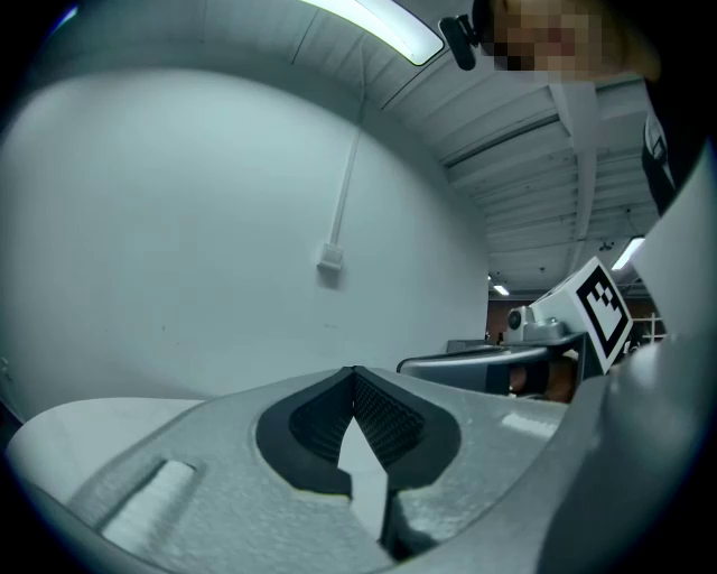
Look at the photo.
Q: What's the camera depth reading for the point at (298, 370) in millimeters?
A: roughly 587 mm
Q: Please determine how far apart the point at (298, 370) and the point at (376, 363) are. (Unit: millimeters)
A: roughly 384 mm
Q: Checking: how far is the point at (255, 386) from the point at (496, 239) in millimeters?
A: roughly 3608 mm
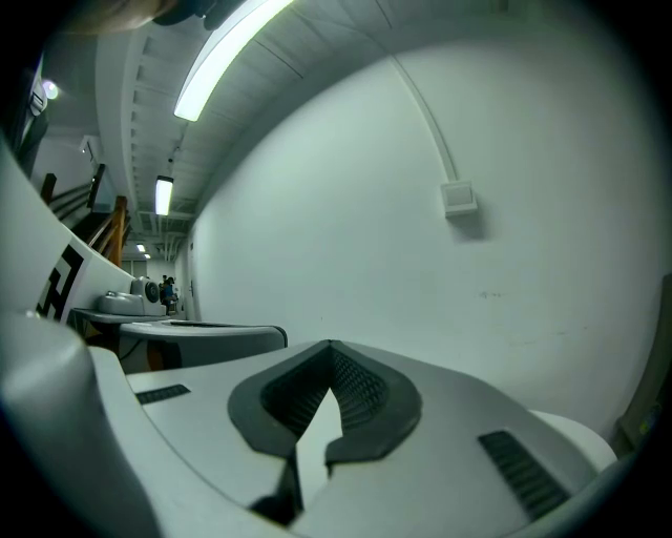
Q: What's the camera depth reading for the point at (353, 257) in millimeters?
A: roughly 571 mm
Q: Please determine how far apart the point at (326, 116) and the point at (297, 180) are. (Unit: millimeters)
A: roughly 368 mm
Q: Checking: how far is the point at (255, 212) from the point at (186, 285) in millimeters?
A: roughly 3573 mm
